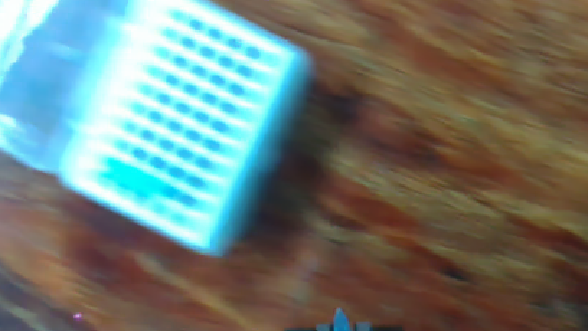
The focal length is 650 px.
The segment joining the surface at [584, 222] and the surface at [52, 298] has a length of 32.3 cm.
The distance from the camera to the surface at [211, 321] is 40.2 cm.
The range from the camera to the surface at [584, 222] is 37.3 cm.
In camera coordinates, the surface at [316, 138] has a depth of 39.1 cm.
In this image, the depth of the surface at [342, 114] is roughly 38.9 cm.
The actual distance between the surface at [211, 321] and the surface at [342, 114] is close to 14.8 cm.
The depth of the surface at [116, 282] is 40.8 cm.
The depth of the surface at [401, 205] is 38.6 cm.
